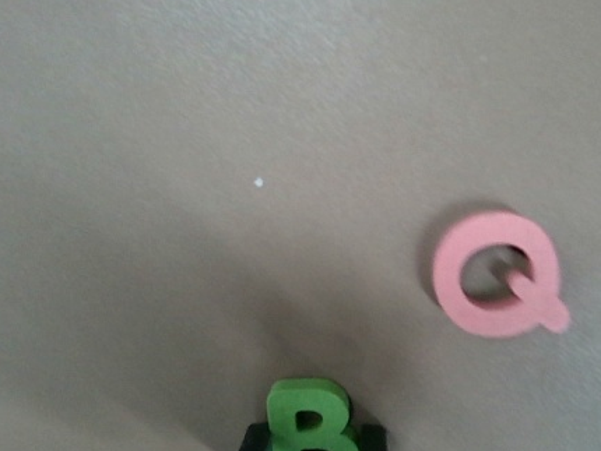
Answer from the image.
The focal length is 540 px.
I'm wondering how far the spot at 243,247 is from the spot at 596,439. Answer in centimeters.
around 11.5 cm
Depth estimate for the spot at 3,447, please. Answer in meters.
around 0.168 m
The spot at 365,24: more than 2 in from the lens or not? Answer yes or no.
yes
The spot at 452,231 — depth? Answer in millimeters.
around 137 mm
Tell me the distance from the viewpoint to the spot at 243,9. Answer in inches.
around 5.6 in
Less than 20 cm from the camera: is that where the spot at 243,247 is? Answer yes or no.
yes
